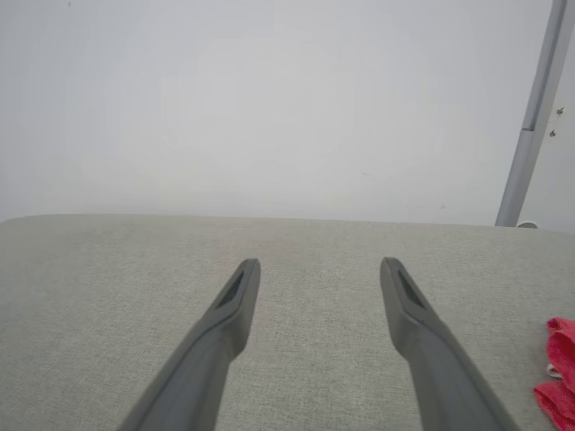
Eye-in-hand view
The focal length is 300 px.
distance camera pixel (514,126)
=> 46.4 centimetres
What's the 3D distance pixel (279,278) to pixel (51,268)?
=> 30.2 centimetres
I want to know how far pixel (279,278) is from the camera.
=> 31.1 centimetres
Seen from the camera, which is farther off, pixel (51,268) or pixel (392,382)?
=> Pixel (51,268)
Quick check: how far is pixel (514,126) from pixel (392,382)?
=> 48.5 centimetres
